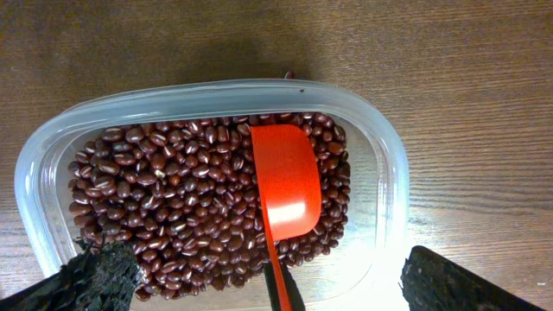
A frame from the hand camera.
<question>Distance of the spot at pixel [346, 238] from the lens, in centimeters? Round it.</question>
<answer>21 cm</answer>
<question>What is the true 3D distance from the spot at pixel [511, 246] to the spot at pixel [41, 231], in centimeters? Round it.</question>
<answer>30 cm</answer>
<question>Is the camera closer to the spot at pixel [227, 242] than to the spot at pixel [521, 166]? Return a boolean.</question>
<answer>true</answer>
<question>Estimate the camera's range to the spot at pixel [311, 72]. (in centimeters) Round it.</question>
<answer>17 cm</answer>
<question>Depth-wise, which is further back, the spot at pixel [511, 246] or the spot at pixel [244, 100]?</question>
<answer>the spot at pixel [511, 246]</answer>
<question>The spot at pixel [346, 238] and the spot at pixel [244, 100]: distance, in centimeters? Round it.</question>
<answer>15 cm</answer>
<question>what is distance of the spot at pixel [41, 231] to the camera
(in centimeters) Round it.</question>
<answer>12 cm</answer>
<question>Measure the straight-line distance from the spot at pixel [227, 242] to the spot at pixel [311, 72]. (in centimeters) Round it.</question>
<answer>11 cm</answer>
